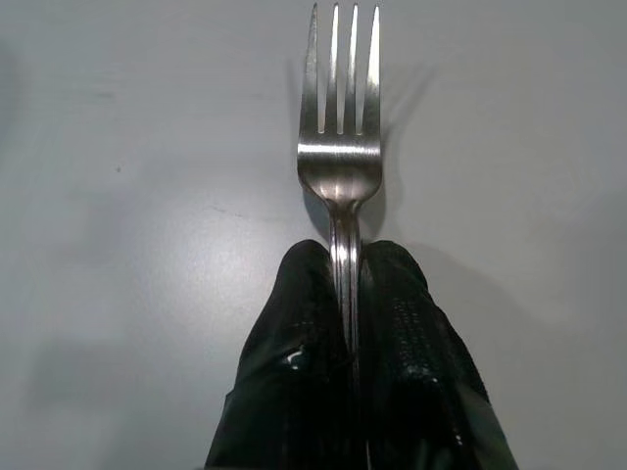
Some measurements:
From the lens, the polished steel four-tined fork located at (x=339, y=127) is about 11.1 cm away.
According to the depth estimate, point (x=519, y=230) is 11.5 cm from the camera.
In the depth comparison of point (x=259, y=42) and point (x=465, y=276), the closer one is point (x=465, y=276).
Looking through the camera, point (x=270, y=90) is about 13.2 cm away.
